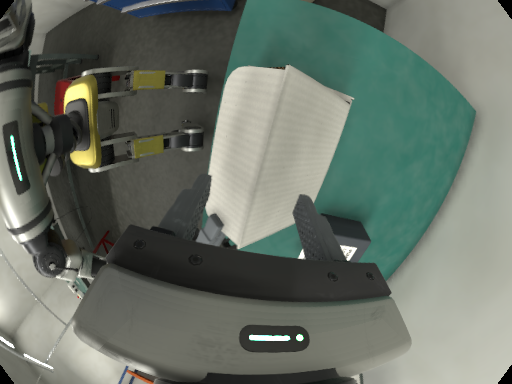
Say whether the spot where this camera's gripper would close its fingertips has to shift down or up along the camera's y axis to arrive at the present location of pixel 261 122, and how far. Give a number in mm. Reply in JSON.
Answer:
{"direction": "up", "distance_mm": 61}

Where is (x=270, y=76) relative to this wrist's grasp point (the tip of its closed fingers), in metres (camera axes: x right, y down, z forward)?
(0.013, -0.098, -0.019)

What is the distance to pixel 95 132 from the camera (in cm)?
36.6

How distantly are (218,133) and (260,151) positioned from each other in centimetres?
6.0

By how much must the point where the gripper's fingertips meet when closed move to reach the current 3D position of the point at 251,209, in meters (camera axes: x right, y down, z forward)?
(-0.003, 0.015, 0.034)

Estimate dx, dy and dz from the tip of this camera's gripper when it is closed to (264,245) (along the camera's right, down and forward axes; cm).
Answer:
(2.3, 13.2, 29.9)

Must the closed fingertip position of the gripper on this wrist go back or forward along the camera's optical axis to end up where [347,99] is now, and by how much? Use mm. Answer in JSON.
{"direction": "forward", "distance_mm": 65}

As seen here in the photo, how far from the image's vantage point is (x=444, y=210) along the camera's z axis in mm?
322

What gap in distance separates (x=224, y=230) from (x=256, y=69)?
0.584ft

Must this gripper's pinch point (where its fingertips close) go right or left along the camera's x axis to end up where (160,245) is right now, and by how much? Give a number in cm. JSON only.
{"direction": "left", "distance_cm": 3.1}

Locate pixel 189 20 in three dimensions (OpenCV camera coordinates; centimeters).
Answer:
(-43.6, -112.5, 79.3)

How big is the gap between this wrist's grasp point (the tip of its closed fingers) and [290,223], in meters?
0.14

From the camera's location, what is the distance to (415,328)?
0.27m

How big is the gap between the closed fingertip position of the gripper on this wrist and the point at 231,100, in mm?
96

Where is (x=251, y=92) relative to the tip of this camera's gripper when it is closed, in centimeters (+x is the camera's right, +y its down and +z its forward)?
(-0.3, -9.1, -0.3)

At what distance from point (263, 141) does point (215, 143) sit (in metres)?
0.07

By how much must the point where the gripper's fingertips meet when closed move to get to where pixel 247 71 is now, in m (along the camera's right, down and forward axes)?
(-0.006, -0.113, -0.006)

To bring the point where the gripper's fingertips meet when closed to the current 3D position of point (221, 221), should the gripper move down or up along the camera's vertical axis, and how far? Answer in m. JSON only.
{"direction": "down", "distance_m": 0.033}

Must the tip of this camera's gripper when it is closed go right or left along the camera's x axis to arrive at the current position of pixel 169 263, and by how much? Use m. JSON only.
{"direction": "left", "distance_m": 0.026}

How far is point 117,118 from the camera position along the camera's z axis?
1.555 ft
